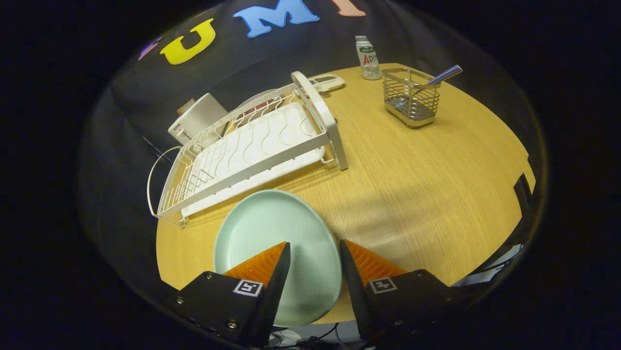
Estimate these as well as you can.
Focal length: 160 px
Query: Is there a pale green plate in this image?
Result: yes
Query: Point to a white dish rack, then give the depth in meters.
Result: (x=252, y=146), 0.330 m
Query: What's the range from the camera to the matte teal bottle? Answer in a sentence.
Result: I can't see the matte teal bottle here.
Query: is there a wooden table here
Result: yes
